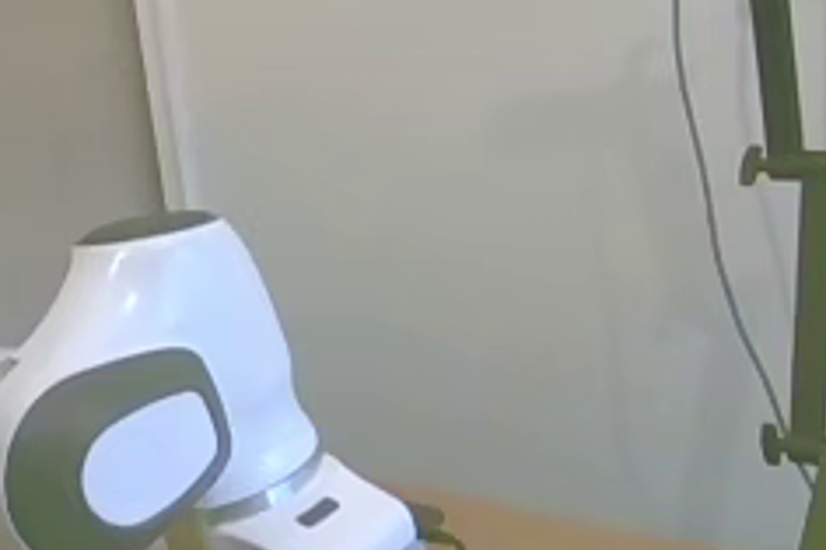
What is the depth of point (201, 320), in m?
0.604
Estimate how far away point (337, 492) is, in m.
0.641
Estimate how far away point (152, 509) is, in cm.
56.6
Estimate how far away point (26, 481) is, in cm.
54.4
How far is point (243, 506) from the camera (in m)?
0.627
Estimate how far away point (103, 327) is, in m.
0.583
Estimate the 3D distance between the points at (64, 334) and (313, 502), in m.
0.144
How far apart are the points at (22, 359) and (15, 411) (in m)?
0.035
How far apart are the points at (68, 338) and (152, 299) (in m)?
0.040
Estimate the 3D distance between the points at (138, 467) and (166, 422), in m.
0.022
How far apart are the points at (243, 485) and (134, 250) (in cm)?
11.9
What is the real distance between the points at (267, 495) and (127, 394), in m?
0.104
